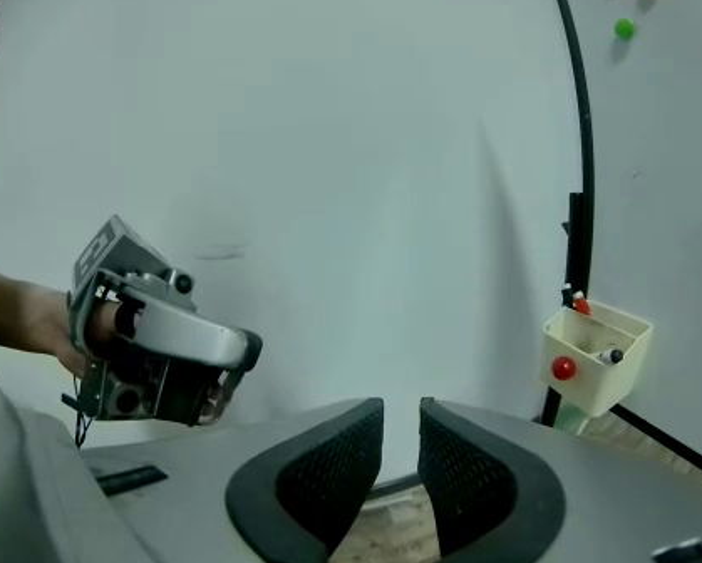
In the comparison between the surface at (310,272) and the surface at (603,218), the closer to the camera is the surface at (603,218).
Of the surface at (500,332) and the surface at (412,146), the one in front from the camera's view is the surface at (412,146).
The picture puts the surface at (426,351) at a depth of 76.9 centimeters.
